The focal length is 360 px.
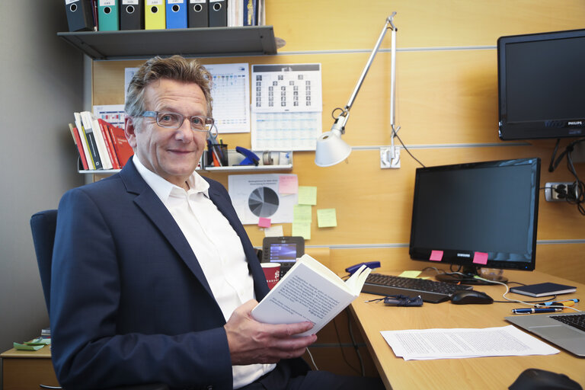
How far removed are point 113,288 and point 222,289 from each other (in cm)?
28

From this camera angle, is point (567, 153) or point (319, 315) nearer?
point (319, 315)

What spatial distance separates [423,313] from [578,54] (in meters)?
1.40

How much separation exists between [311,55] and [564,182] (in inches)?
56.2

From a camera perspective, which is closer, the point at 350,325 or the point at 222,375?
the point at 222,375

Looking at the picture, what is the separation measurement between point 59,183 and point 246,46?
1172 millimetres

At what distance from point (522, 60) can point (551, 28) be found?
45 cm

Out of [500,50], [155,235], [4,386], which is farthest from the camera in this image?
[500,50]

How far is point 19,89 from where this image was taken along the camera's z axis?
161 cm

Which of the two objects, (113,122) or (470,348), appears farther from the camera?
(113,122)

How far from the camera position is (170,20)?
173cm

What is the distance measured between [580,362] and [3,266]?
1.90m

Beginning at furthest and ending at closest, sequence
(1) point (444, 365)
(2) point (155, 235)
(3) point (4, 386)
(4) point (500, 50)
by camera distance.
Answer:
(4) point (500, 50), (3) point (4, 386), (2) point (155, 235), (1) point (444, 365)

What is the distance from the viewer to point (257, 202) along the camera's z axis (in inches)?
74.5

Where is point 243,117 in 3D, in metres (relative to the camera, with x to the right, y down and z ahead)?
(-0.26, -0.41, 1.91)

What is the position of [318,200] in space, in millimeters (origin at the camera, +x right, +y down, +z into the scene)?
(137, 30, 1892)

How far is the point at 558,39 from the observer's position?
1602 millimetres

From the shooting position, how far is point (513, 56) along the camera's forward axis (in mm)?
1654

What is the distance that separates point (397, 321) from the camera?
3.28ft

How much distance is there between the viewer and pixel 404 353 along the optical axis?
77 centimetres

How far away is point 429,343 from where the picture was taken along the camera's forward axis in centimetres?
82

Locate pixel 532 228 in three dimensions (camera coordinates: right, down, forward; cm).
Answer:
(85, 12, 129)

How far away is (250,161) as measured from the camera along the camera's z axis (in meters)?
1.77
